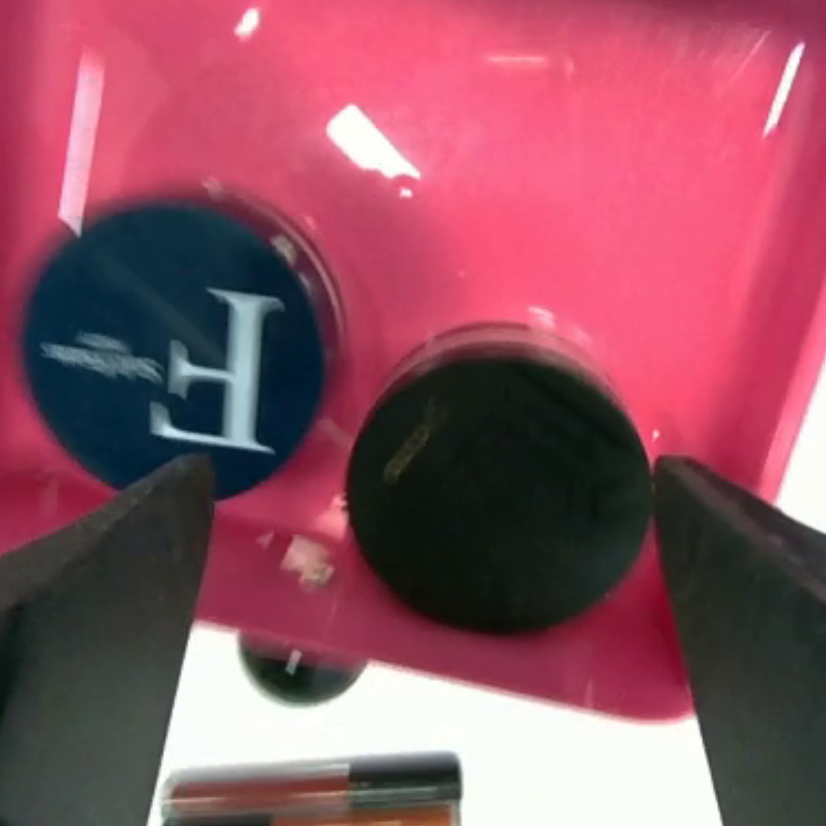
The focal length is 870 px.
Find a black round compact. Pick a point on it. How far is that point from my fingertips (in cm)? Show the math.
Where the fingertips would meet: at (427, 482), depth ~ 14.9 cm
Black round compact: at (495, 484), depth ~ 16.9 cm
Ahead = object depth - fingertip depth = 16.9 - 14.9 = 2.0 cm
Right of the fingertips ~ 1.3 cm
Down from the fingertips ~ 0.4 cm
Total distance = sqrt(ahead**2 + right**2 + down**2) = sqrt(2.0**2 + 1.3**2 + 0.4**2) = 2.4 cm
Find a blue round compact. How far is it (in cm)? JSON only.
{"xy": [175, 352], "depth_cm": 16.8}
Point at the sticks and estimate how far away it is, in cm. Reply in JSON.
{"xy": [308, 807], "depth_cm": 29.7}
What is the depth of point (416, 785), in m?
0.299
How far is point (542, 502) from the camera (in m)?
0.169
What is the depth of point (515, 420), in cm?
16.8
